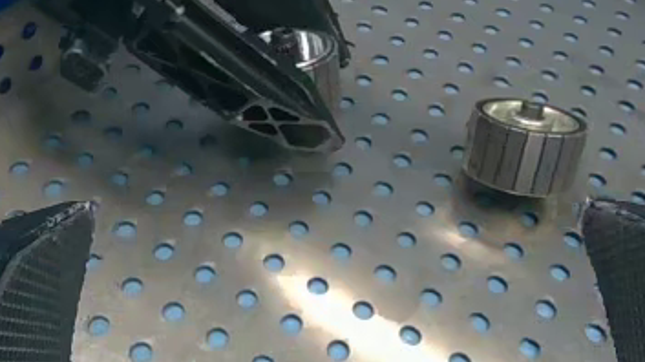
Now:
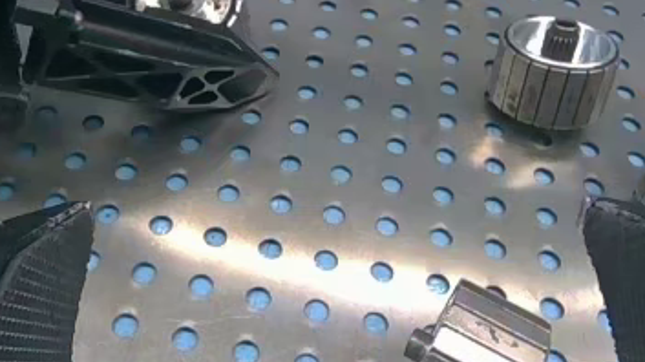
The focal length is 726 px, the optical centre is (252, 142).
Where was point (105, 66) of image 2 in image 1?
moved
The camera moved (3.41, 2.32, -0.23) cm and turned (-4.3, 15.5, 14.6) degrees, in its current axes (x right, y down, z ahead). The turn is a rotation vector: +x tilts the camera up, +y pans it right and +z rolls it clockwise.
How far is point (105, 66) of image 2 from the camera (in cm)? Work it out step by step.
Same point in image 1: it moved, so can't triangulate
Depth: about 21.1 cm
